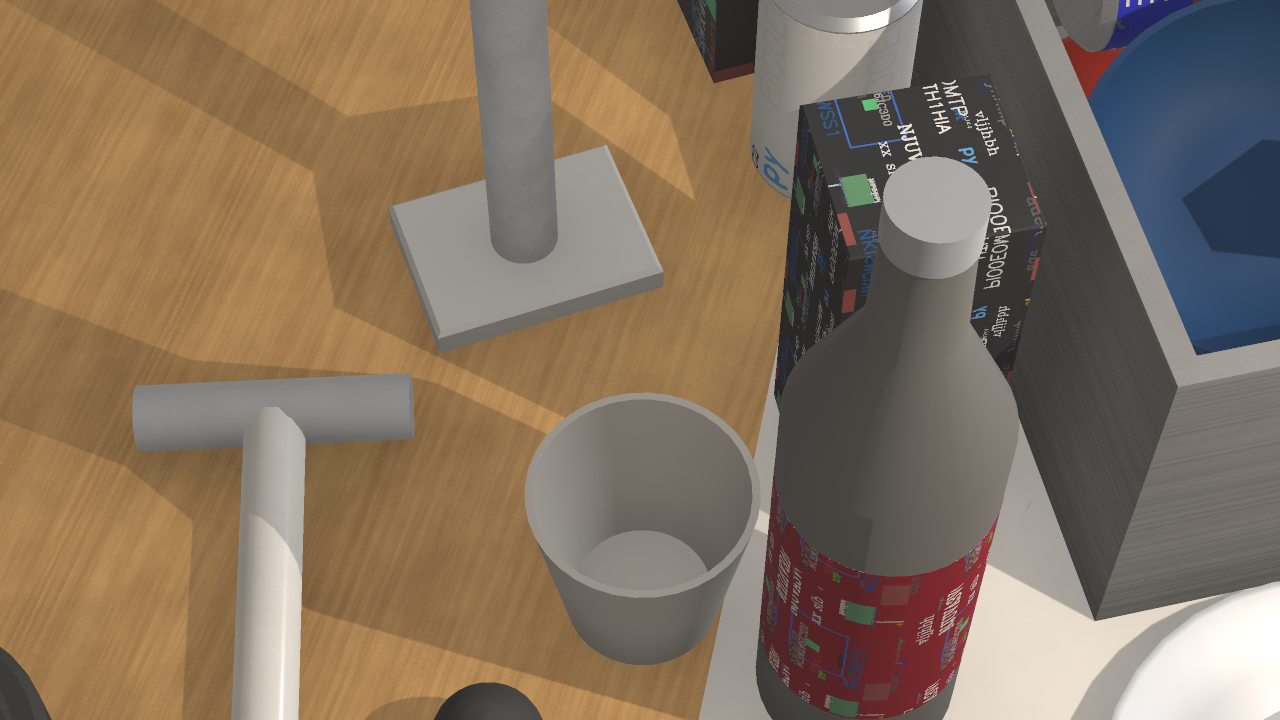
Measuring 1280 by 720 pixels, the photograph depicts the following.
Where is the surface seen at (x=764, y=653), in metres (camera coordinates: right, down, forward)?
(0.046, 0.108, 0.873)

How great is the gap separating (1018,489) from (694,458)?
0.143m

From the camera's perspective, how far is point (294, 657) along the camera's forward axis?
89.3 cm

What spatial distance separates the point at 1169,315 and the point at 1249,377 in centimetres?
3.3

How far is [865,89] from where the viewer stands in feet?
3.157

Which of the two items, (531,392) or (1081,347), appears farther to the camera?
(531,392)

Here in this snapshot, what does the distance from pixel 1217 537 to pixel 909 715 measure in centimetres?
13.5

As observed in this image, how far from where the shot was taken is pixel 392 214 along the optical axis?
1.012 metres

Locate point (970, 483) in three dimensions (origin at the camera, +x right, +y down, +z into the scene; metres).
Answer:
(0.102, 0.038, 0.731)

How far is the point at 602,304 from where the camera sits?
39.38 inches

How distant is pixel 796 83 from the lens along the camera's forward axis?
96.5cm

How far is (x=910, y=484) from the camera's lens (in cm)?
72.5

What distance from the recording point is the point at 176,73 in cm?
107.2

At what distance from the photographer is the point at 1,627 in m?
0.920

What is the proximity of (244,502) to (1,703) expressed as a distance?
15.4cm

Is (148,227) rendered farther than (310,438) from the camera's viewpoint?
Yes

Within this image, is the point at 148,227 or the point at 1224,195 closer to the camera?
the point at 1224,195
